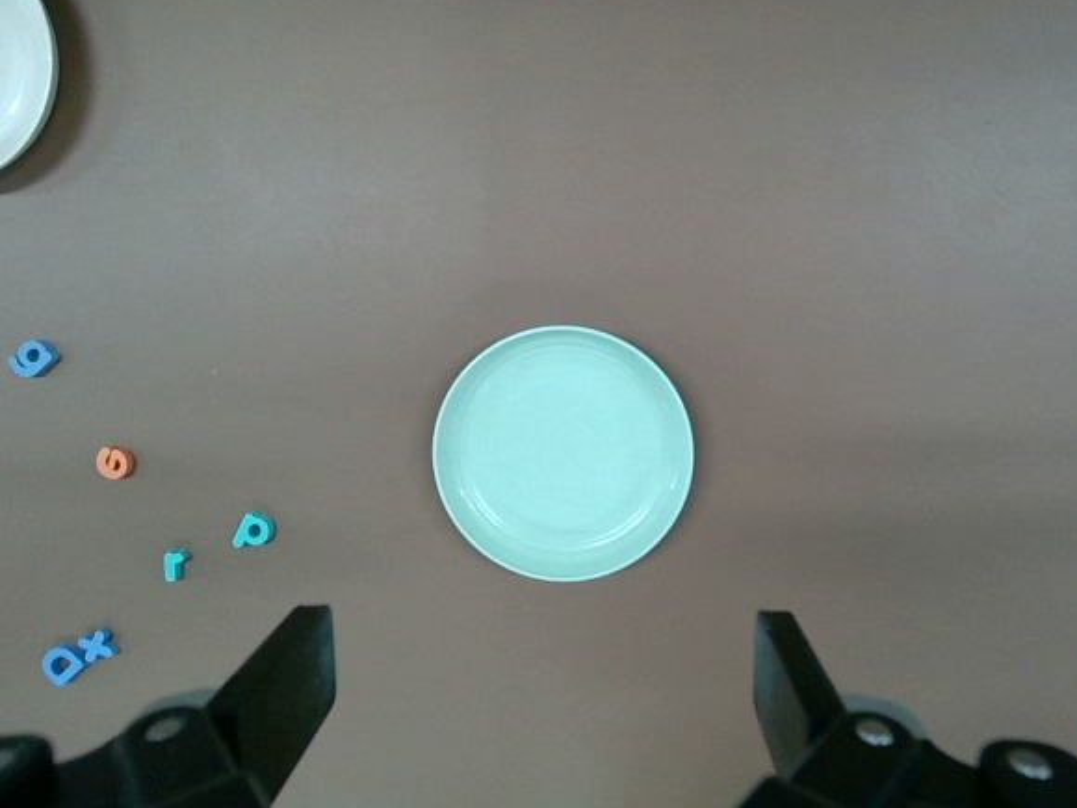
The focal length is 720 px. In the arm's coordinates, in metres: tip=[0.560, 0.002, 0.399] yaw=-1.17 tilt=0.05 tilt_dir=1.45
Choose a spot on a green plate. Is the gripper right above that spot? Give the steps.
Green plate: at (563, 435)
Where the gripper would land: (603, 396)
Gap right in the image ≈ -0.033 m
Gap up in the image ≈ -0.031 m
Image right, in the arm's axes = (cos(yaw), sin(yaw)) = (cos(-1.17), sin(-1.17)) = (0.390, -0.921)
Image up, in the arm's axes = (-sin(yaw), cos(yaw)) = (0.921, 0.390)
Move = gap right × image right + gap up × image up = -0.033 × (0.390, -0.921) + (-0.031) × (0.921, 0.390) = (-0.041, 0.018) m
New position = tip + move = (0.560, 0.002) + (-0.041, 0.018) = (0.519, 0.020) m
Distance to move = √((-0.041)² + 0.018²) = 0.045 m
Lined up (within 0.02 m)? 0.045 ≥ 0.02, so no
